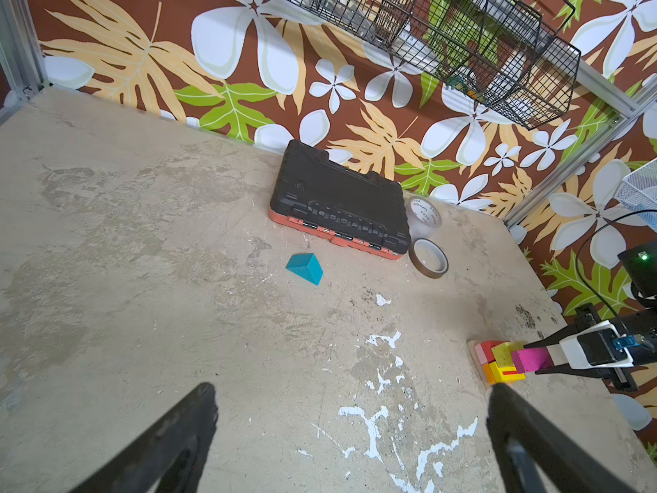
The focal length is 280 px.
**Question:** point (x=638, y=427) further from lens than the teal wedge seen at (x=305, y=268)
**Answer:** yes

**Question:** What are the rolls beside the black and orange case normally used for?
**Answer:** They look like rolls of tape, which are used to stick things together or seal packages.

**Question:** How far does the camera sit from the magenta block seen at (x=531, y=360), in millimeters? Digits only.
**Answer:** 381

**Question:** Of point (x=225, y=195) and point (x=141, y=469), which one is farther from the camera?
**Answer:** point (x=225, y=195)

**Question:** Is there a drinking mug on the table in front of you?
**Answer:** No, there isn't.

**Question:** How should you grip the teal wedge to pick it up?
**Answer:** Close your jaws gently on two opposite faces that are parallel, so it doesn't slip out along a slope.

